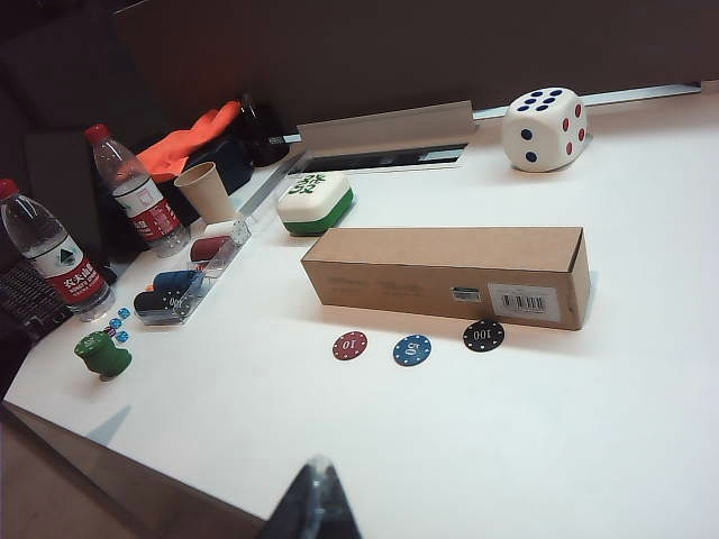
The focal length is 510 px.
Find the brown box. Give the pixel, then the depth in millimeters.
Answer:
(449,275), 482 millimeters

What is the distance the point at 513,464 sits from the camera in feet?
1.23

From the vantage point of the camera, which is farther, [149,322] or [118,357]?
[149,322]

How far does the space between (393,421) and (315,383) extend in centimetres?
10.5

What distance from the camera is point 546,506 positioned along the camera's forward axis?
345 millimetres

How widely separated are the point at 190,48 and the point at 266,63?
18.4 centimetres

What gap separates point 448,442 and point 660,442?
14.8 centimetres

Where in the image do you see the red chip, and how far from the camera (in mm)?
(349,345), 538 mm

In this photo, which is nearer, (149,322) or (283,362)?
(283,362)

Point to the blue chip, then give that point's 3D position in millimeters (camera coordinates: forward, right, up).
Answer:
(413, 350), at (499, 47, -81)

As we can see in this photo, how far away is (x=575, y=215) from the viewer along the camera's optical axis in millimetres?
579

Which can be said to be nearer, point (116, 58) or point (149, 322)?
point (149, 322)

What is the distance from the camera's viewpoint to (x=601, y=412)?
38.4cm

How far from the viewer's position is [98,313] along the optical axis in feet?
2.57

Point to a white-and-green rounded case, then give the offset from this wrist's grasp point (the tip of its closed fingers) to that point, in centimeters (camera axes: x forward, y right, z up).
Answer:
(315,202), offset (61.9, -6.2, 12.9)

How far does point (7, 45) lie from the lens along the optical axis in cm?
139.2

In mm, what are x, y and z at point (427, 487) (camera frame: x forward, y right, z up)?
(385, 46, -165)

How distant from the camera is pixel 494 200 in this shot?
65.9 centimetres

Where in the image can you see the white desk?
(629, 426)

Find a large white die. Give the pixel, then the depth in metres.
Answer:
(544, 129), 0.630 metres

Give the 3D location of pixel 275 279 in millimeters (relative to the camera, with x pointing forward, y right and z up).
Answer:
(696, -123, -15)

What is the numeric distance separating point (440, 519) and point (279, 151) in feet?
2.79

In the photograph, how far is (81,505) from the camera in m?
1.42
